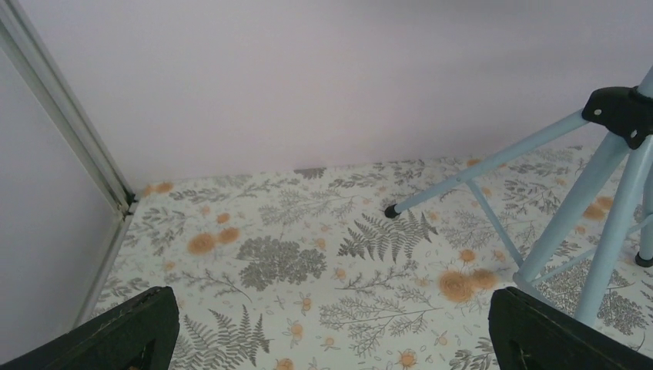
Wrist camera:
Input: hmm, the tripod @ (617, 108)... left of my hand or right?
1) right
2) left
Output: 1
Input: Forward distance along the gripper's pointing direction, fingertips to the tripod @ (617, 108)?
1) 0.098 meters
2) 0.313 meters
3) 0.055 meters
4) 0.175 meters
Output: 4
